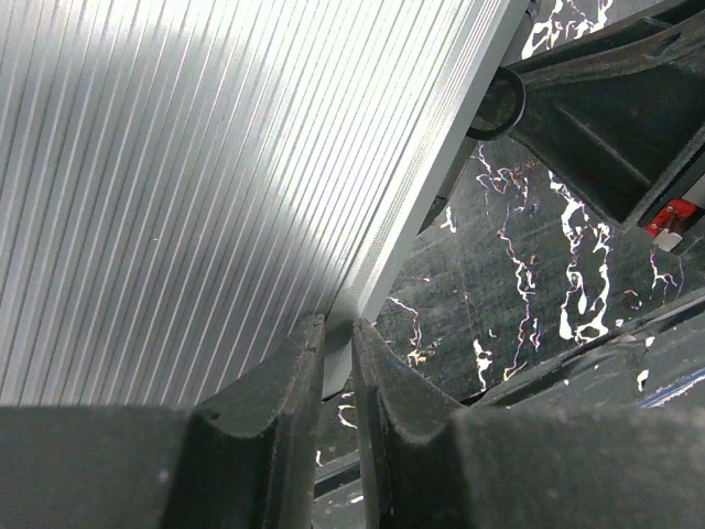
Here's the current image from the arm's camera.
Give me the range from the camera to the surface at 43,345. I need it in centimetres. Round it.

about 12 cm

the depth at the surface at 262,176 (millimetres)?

about 124 mm

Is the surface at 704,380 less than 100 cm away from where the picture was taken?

yes

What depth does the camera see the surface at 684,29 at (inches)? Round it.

about 5 in

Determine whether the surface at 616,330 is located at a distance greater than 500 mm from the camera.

no

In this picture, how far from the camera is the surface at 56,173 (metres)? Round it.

about 0.11 m

